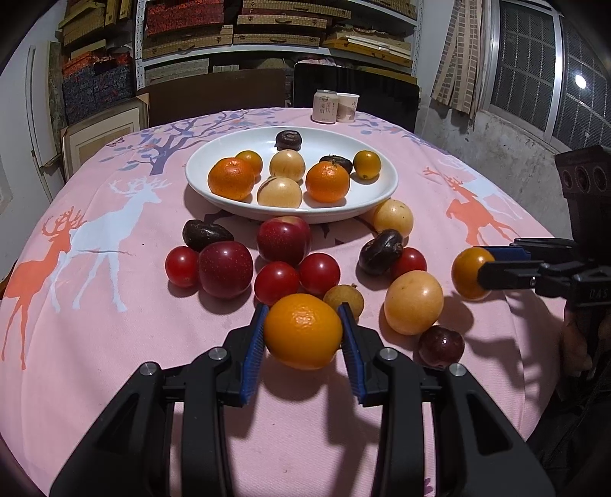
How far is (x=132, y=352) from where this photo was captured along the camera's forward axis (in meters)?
0.111

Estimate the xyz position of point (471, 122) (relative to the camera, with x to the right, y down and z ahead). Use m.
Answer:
(1.144, -0.874, 1.103)

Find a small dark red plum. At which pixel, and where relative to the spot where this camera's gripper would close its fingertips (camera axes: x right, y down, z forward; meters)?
(441, 346), offset (0.082, 0.021, -0.018)

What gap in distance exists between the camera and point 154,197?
0.239m

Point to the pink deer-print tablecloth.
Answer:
(96,306)

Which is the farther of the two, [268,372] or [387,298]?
[387,298]

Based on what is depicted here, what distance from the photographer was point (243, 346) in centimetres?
8.5

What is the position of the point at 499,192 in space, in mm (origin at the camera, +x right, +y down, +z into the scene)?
(396, -120, 337)

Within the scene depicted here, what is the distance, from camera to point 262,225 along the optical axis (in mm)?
167

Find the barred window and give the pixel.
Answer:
(535,77)

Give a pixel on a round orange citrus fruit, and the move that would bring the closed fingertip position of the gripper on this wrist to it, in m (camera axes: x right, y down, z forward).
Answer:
[303,331], offset (0.001, -0.002, -0.038)

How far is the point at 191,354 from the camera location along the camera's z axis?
12.2 cm

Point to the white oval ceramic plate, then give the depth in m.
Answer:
(200, 172), 0.248 m

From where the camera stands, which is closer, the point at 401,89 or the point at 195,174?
the point at 195,174

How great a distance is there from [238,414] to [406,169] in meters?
0.396

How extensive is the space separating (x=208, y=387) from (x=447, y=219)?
29.4 centimetres

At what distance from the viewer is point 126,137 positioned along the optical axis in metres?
0.466

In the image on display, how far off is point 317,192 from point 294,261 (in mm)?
92

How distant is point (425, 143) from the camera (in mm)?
499

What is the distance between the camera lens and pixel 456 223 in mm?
243

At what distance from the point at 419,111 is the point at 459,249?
1870mm

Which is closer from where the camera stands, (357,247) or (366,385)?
(366,385)

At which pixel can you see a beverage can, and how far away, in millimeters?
(325,106), 517 millimeters
